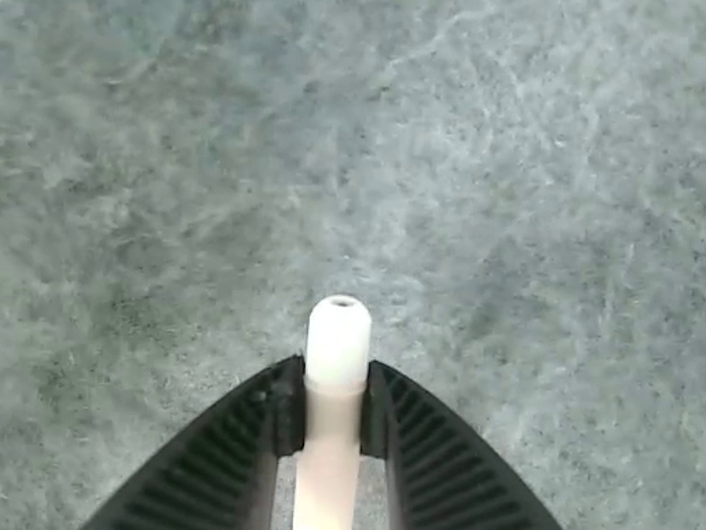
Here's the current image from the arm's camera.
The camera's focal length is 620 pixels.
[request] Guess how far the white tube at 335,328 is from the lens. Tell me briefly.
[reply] Roughly 11.6 cm.
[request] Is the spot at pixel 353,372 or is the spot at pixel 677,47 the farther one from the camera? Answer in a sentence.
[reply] It would be the spot at pixel 677,47.
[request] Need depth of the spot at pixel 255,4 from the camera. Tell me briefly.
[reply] Around 17.8 cm.
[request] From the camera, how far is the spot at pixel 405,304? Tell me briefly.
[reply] About 19.4 cm.
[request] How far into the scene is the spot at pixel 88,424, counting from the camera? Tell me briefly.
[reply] Roughly 19.9 cm from the viewpoint.
